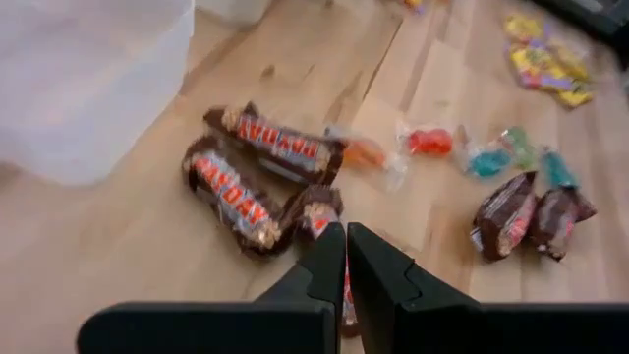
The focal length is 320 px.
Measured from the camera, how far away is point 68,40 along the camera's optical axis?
227 mm

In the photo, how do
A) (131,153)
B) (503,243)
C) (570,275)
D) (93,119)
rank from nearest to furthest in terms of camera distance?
1. (93,119)
2. (131,153)
3. (503,243)
4. (570,275)

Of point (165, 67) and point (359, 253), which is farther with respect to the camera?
point (165, 67)

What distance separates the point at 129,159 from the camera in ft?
0.66

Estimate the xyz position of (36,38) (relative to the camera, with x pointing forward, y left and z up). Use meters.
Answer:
(0.220, 0.196, 0.098)

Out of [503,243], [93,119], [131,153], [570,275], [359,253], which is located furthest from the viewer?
[570,275]

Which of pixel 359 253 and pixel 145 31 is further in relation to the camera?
pixel 145 31

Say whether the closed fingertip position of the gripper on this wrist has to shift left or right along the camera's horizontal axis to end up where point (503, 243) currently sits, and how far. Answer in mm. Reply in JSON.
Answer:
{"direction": "right", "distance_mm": 129}

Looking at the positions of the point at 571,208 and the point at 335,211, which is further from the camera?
the point at 571,208

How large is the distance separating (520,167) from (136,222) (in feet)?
1.11

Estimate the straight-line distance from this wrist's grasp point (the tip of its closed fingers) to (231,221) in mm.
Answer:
91

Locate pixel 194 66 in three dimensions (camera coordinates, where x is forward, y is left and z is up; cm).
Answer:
(25.2, 9.8, 9.0)

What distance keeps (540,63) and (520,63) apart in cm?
3.5

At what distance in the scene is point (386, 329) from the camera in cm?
6.4

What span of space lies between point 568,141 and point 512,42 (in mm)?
172

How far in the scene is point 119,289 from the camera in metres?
0.17

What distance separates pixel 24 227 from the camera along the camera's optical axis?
165mm

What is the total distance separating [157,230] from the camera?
18.5cm

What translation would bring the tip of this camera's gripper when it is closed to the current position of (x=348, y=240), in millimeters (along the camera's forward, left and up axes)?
(-17, 1, 2)

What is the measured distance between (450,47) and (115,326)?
44.1 centimetres

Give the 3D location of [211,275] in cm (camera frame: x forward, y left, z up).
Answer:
(18.2, 6.1, -5.5)

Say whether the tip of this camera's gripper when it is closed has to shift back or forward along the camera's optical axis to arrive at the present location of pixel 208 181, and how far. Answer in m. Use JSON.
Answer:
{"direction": "forward", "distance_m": 0.075}

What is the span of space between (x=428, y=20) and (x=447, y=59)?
7.1 cm

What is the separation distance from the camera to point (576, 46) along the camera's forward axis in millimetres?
521

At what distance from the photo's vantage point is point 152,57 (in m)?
0.17

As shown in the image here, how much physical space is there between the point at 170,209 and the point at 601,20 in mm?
778

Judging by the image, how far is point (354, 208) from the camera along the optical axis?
234 millimetres
